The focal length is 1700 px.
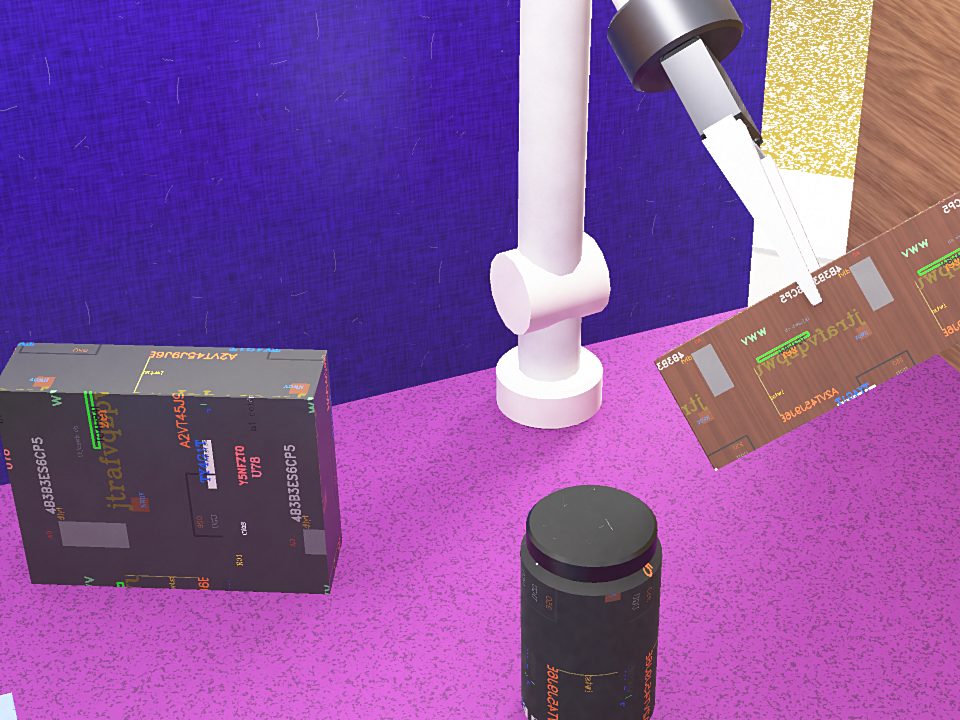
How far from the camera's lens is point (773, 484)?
4.053 ft

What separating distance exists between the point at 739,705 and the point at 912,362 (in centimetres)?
25.6

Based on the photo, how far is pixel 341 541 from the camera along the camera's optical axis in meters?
1.184

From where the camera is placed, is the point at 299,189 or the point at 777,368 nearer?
the point at 777,368

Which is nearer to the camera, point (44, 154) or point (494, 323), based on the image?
point (44, 154)

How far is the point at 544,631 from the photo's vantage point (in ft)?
3.202

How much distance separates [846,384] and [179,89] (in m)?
0.656

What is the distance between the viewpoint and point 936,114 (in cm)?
130.9

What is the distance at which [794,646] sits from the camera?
109.0 centimetres

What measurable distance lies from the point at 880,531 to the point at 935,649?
122mm

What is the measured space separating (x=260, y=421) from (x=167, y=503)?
0.312ft

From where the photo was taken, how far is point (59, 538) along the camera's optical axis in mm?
1132

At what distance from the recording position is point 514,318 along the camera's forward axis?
1.263 m

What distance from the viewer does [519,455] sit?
1271 mm

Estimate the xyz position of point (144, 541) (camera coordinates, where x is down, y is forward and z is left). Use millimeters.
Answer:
(120, 1127, 222)

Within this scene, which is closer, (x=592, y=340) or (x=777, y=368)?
(x=777, y=368)

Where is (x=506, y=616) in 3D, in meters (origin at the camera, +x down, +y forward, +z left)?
(0.169, 1.119, -0.017)
